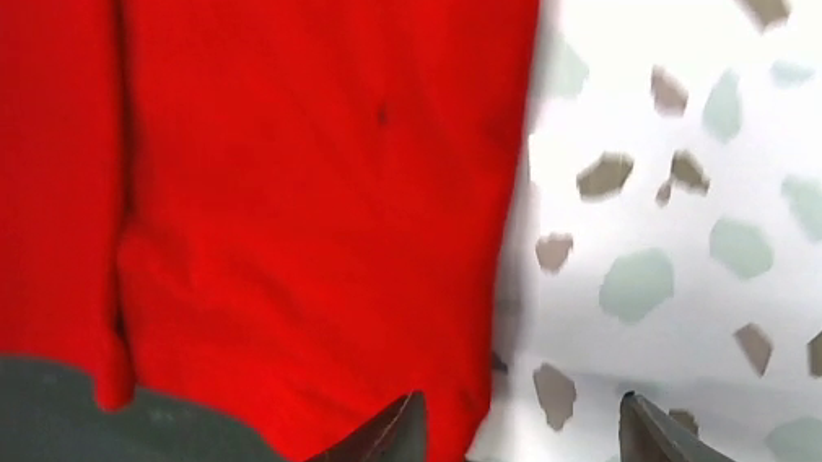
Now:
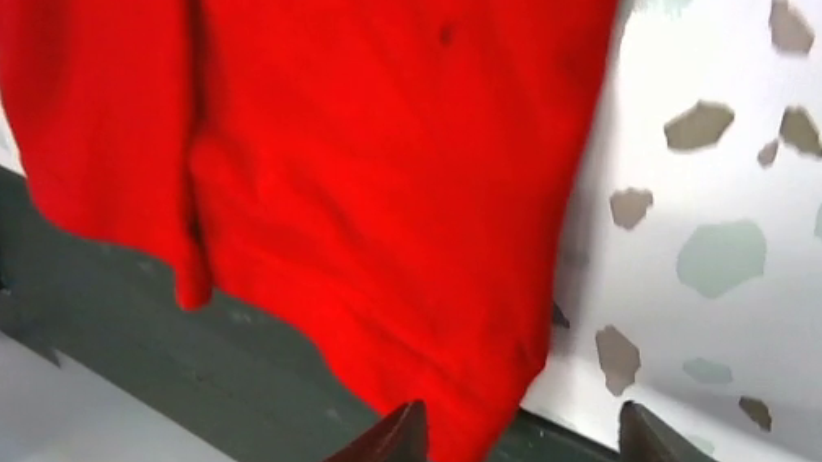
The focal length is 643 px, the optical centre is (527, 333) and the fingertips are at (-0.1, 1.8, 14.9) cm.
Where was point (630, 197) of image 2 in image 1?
[553, 242]
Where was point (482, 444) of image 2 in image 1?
out of view
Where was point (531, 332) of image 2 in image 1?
[474, 377]
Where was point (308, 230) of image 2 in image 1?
[243, 310]
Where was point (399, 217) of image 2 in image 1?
[338, 286]
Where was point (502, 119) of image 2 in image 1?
[436, 183]
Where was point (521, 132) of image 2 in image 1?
[455, 192]
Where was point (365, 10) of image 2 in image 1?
[304, 100]
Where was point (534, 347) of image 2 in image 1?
[478, 390]
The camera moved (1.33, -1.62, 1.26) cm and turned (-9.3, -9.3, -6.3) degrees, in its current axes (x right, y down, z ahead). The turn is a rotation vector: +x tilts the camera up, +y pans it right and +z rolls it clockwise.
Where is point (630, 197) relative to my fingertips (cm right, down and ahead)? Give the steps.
In image 1: (553, 242)
Lens distortion: small
Corrected for the turn = (553, 242) rotated by (9.3, 9.3, 6.3) degrees = (679, 138)
Parallax in y = 138 - 197 = -59 px
Pixels from centre = 138 - 333 = -195 px
Depth = (focal length * move down - pixels from centre * move ahead) / parallax = (643 * (-1.62) - (-195) * 1.26) / (-59) = (-1041.66 - (-245.7)) / (-59) = -795.96 / (-59) = 13.5 cm
Right of the camera = (x - centre x) * depth / focal length = (630 - 527) * 13.5 / 643 = 2.2 cm
Down from the camera = (y - centre y) * depth / focal length = (197 - 333) * 13.5 / 643 = -2.9 cm
Offset = (right, down, depth) - fingertips = (2.2, -2.9, 13.5) - (-0.1, 1.8, 14.9) = (2.3, -4.7, -1.4) cm
Between the fingers? no
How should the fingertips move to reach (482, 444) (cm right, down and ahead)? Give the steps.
In image 1: out of view, so can't triangulate
Depth by eye: about 17.8 cm
Right of the camera = (x - centre x) * depth / focal length = (482 - 527) * 17.8 / 643 = -1.2 cm
Down from the camera = (y - centre y) * depth / focal length = (444 - 333) * 17.8 / 643 = 3.1 cm
Offset = (right, down, depth) - fingertips = (-1.2, 3.1, 17.8) - (-0.1, 1.8, 14.9) = (-1.1, 1.3, 2.9) cm
Between the fingers? no
